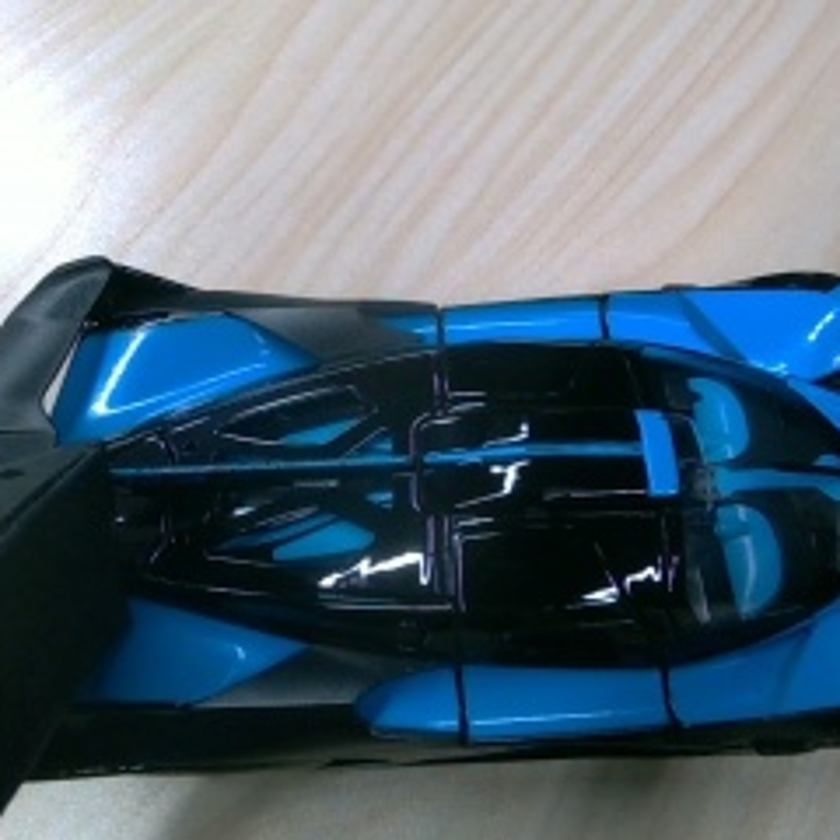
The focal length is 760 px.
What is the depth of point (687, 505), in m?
0.092
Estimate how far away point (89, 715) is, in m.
0.079
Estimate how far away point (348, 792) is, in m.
0.106
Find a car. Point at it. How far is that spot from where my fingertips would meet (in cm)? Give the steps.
Where the fingertips would meet: at (478, 470), depth ≈ 11.4 cm
Car: at (488, 516), depth ≈ 9.1 cm
Forward = object depth - fingertip depth = 9.1 - 11.4 = -2.3 cm
Right of the fingertips ≈ -0.1 cm
Down from the fingertips ≈ 0.4 cm
Distance = √(forward² + right² + down²) = √((-2.3)² + (-0.1)² + 0.4²) = 2.3 cm
